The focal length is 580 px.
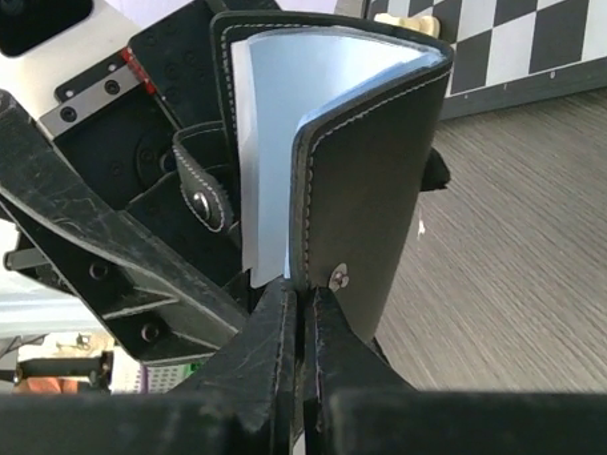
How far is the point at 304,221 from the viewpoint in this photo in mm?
126

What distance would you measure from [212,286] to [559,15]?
0.235 meters

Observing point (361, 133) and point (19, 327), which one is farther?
point (19, 327)

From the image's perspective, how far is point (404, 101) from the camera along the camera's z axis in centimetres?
12.7

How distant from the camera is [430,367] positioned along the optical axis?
382 mm

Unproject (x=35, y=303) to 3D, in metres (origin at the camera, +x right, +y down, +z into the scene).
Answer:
(-0.214, 0.061, 0.462)

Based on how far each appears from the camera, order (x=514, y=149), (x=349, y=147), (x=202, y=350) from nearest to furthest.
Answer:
1. (x=349, y=147)
2. (x=202, y=350)
3. (x=514, y=149)

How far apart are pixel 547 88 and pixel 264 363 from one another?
25.7 centimetres

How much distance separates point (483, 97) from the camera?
1.110 ft

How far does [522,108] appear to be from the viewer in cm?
33.6

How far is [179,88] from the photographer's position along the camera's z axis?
222mm

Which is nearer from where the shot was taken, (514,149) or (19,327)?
(514,149)

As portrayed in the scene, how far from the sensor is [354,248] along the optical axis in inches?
5.63

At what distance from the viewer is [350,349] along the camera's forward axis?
96 mm

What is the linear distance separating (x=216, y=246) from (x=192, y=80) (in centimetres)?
6.6

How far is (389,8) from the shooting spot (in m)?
0.469

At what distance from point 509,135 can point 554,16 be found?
7.4 centimetres

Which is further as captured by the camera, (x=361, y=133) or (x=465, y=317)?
(x=465, y=317)

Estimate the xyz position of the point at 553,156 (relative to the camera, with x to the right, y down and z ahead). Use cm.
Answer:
(13.5, -3.8, 30.7)

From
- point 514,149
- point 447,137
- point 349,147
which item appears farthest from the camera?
point 447,137

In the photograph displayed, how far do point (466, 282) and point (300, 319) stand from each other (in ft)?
0.863

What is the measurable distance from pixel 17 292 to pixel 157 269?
31.3 cm

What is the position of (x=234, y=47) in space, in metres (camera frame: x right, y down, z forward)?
(-0.019, -0.050, 0.160)
